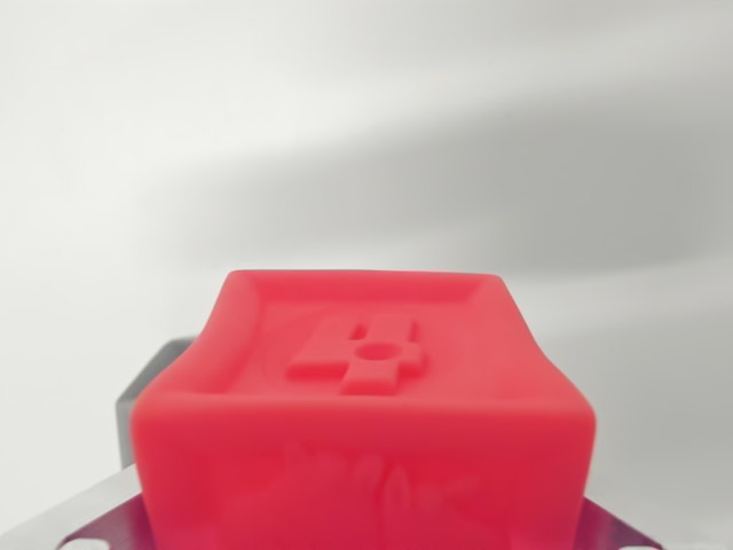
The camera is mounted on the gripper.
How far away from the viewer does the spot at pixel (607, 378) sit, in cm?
Estimated at 25.5 centimetres.
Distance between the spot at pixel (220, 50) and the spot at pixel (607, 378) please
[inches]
Somewhere around 8.2 inches.
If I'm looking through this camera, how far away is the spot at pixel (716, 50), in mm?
Roughly 217 millimetres from the viewpoint.
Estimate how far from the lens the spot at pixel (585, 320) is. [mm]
About 247 millimetres from the camera.
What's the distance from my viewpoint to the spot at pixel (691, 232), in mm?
The camera is 236 millimetres from the spot at pixel (691, 232).
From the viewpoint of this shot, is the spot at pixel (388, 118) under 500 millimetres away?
Yep.
